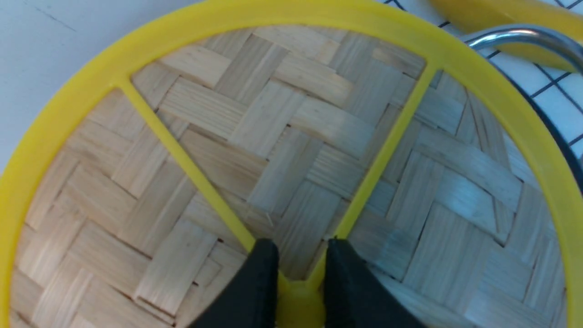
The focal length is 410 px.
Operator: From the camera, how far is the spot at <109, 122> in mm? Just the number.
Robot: 141
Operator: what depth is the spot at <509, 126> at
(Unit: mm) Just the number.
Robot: 150
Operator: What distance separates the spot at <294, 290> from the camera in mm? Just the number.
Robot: 114
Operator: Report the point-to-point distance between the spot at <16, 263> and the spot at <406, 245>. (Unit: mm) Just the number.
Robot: 124
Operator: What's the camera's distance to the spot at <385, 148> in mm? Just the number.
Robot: 138
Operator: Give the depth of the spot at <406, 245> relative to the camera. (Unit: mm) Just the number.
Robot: 128
